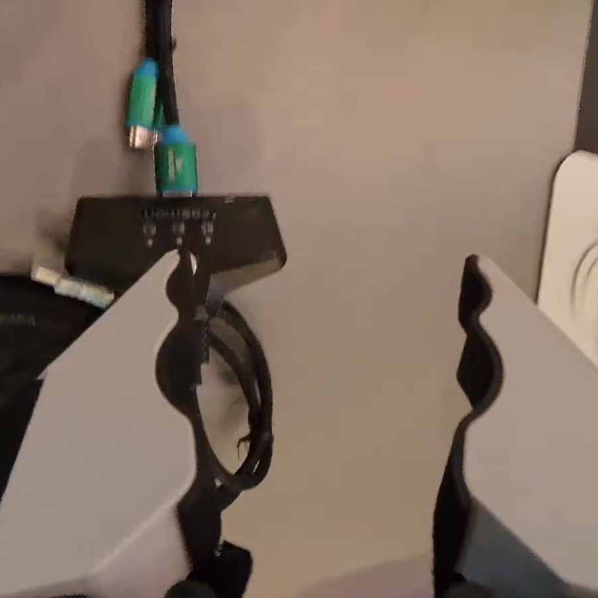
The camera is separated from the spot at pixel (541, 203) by 43.9 cm.
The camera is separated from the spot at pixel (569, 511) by 6.7 cm.
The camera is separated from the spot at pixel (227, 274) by 25.7 cm.
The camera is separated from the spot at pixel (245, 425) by 33.8 cm.
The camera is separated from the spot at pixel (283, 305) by 33.9 cm.
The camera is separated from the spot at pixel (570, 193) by 44.9 cm.
